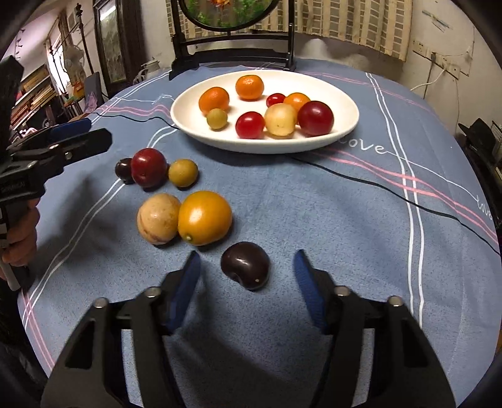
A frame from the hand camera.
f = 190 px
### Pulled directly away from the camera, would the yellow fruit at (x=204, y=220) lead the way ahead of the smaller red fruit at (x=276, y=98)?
no

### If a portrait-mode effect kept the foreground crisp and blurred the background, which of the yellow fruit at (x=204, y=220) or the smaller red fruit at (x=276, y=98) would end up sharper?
the yellow fruit

